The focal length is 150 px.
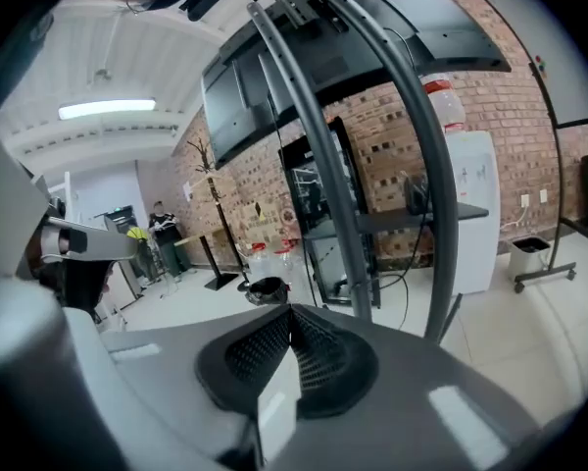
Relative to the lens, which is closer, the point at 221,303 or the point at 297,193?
the point at 297,193

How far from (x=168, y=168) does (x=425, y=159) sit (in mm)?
3618

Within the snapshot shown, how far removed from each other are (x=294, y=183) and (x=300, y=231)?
0.855 feet

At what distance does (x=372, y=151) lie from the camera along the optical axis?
2.706 ft

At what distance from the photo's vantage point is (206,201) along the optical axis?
1.859m

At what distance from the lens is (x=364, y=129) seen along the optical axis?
2.625ft

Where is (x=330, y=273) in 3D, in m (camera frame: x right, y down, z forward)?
(0.210, 0.216, 0.821)

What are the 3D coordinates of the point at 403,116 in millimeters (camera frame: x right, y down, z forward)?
(689, -753, 655)

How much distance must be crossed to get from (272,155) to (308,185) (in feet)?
2.188

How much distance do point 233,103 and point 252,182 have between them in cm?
91.3

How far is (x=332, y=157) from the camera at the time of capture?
0.877 feet

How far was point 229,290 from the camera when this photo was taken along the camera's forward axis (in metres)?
1.463

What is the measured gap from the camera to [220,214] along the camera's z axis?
1348 millimetres

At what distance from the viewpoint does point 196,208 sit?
2.063 meters

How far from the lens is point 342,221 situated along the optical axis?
0.289 metres

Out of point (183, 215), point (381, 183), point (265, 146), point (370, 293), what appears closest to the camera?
point (370, 293)

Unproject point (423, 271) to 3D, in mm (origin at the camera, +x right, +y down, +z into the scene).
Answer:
(912, 253, 832)

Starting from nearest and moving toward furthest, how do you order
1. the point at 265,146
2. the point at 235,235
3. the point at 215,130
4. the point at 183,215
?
the point at 215,130
the point at 265,146
the point at 235,235
the point at 183,215

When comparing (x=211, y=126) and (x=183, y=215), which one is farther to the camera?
(x=183, y=215)

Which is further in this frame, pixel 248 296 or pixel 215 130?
pixel 248 296

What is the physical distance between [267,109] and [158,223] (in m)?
2.949

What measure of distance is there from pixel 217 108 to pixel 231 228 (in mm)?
1390

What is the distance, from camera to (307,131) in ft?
0.891
